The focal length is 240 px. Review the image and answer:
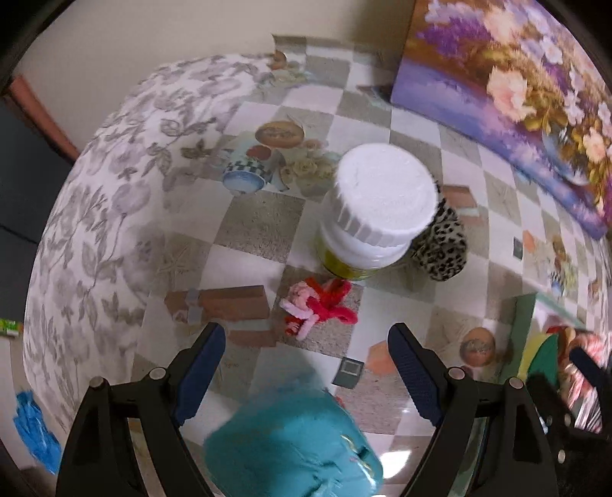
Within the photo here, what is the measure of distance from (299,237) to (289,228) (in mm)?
12

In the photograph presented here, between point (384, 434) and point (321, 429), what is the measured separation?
0.395 feet

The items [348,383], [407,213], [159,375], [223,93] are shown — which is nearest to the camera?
[159,375]

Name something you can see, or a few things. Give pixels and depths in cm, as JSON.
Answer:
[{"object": "leopard-print scrunchie", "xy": [440, 245], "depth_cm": 15.1}, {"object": "teal box", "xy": [295, 451], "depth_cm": 8.0}, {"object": "white-capped bottle", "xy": [377, 214], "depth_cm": 9.1}]

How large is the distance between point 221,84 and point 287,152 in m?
0.19

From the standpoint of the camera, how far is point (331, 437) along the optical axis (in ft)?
0.27

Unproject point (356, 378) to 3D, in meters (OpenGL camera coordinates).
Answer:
(0.041, -0.092, -0.168)

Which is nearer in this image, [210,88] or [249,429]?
[249,429]

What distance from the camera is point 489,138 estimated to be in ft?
0.70

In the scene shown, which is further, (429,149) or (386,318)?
(429,149)

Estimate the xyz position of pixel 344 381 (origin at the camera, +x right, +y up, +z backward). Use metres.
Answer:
(0.031, -0.094, -0.168)

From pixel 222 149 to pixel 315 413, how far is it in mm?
248

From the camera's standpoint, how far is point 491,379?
0.16 m

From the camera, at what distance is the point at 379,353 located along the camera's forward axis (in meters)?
0.17

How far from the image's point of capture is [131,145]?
23.0cm

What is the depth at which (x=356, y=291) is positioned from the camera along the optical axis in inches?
7.29

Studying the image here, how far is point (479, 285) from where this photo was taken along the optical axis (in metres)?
0.18

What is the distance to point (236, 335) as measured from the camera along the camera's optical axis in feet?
0.58
